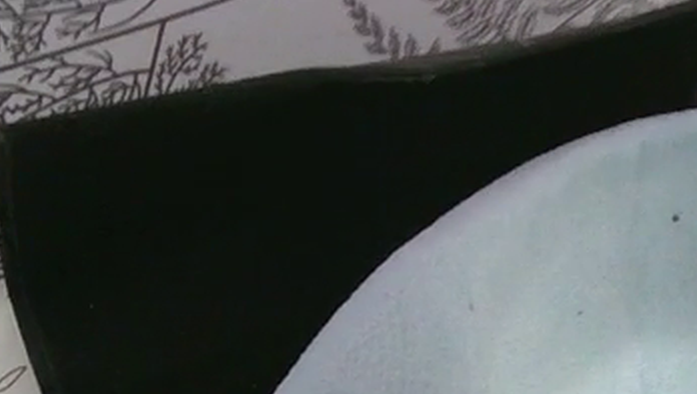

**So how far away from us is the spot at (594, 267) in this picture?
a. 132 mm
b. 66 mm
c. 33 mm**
a. 132 mm

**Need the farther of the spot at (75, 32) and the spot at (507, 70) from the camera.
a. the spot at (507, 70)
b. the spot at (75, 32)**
a. the spot at (507, 70)

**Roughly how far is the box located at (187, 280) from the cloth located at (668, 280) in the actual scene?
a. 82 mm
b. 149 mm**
a. 82 mm

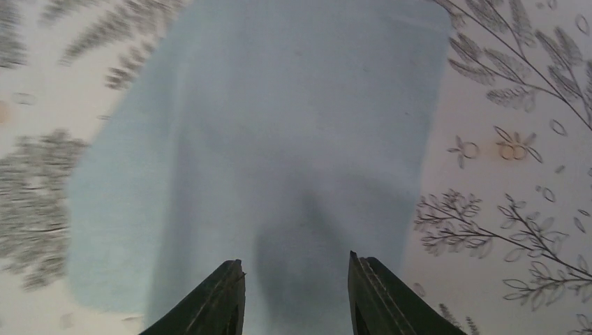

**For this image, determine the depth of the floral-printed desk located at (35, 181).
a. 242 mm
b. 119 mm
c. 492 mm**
b. 119 mm

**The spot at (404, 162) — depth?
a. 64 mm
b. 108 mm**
b. 108 mm

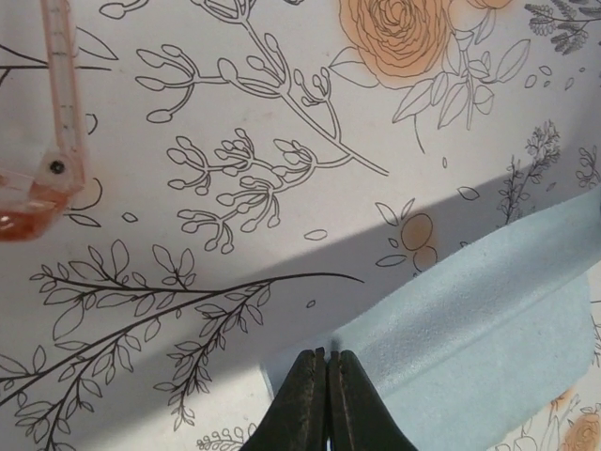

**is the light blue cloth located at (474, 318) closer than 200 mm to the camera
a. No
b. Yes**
b. Yes

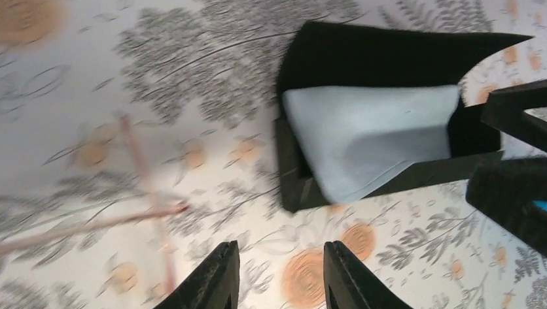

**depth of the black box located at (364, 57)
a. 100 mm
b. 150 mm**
b. 150 mm

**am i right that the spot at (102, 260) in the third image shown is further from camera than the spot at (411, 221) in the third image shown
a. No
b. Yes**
a. No

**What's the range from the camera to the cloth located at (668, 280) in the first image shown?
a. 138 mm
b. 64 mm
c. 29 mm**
a. 138 mm

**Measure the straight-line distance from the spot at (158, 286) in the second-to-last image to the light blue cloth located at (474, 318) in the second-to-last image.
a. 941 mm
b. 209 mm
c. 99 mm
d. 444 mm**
c. 99 mm

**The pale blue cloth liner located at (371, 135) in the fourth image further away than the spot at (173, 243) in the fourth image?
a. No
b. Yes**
b. Yes

